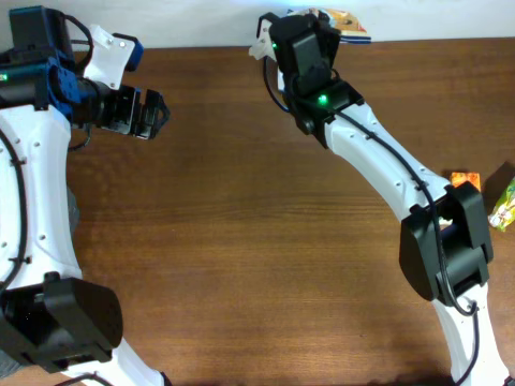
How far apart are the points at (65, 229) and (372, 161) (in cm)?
33.9
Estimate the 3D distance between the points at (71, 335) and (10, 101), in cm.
23.4
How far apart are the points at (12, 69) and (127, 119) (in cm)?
17.9
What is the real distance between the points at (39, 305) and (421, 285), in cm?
41.3
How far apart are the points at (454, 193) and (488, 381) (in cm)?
29.3
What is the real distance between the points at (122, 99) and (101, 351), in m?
0.333
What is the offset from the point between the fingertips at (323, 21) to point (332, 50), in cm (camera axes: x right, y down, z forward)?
1.0, 7.1, -7.4
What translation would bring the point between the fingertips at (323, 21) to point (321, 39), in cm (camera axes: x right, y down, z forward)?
-0.8, 5.7, -8.6
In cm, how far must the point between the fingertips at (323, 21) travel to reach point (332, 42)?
10.6
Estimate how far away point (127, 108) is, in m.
0.657
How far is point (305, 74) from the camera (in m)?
0.659
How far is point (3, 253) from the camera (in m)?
0.436
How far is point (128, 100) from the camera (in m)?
0.655
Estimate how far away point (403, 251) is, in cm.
56.8
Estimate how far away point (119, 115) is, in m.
0.660
